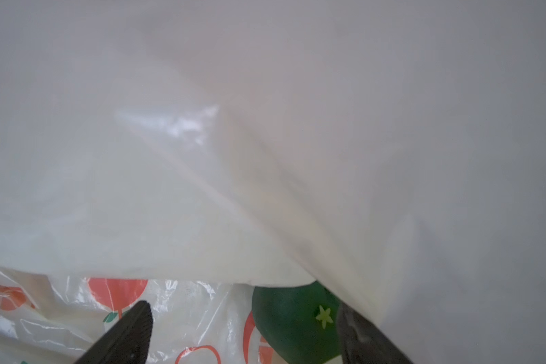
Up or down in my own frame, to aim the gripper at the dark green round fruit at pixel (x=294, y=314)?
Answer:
It's down in the gripper's frame.
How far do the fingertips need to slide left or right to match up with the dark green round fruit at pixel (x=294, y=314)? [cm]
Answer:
2.9 centimetres to the right, more or less.
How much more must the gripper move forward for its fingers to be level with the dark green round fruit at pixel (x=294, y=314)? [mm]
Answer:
21 millimetres in the pointing direction.
